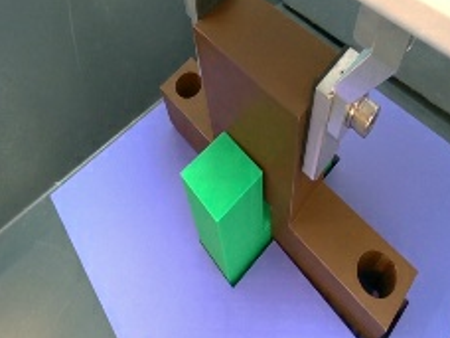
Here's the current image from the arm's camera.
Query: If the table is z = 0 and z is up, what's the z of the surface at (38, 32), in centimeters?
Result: 3.6 centimetres
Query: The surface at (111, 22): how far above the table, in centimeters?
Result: 1.7 centimetres
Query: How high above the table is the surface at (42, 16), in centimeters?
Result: 4.2 centimetres
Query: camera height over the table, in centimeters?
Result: 17.6 centimetres
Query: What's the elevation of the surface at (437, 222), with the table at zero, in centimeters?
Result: 0.0 centimetres
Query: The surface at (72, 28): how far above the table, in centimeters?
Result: 2.8 centimetres
